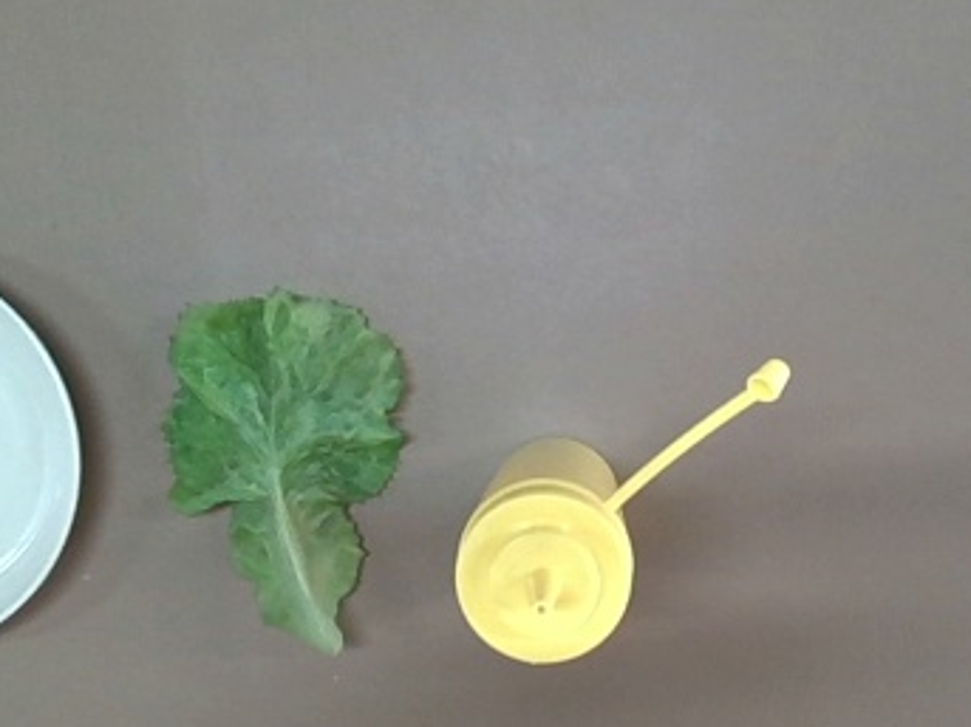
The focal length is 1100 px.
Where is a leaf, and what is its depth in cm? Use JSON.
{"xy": [284, 437], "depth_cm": 52.3}
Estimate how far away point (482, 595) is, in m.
0.376
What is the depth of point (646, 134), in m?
0.519
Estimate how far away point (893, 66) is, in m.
0.513
